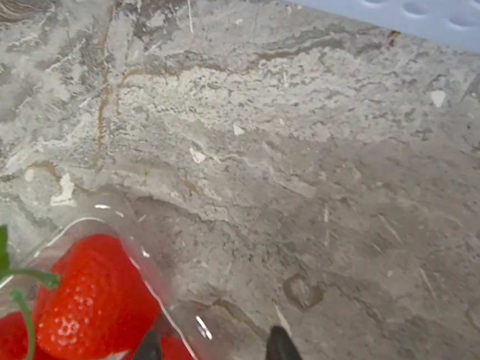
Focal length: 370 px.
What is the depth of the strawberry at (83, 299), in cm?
12.6
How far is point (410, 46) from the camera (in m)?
0.149
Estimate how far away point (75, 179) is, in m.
0.165
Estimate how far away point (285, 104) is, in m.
0.154
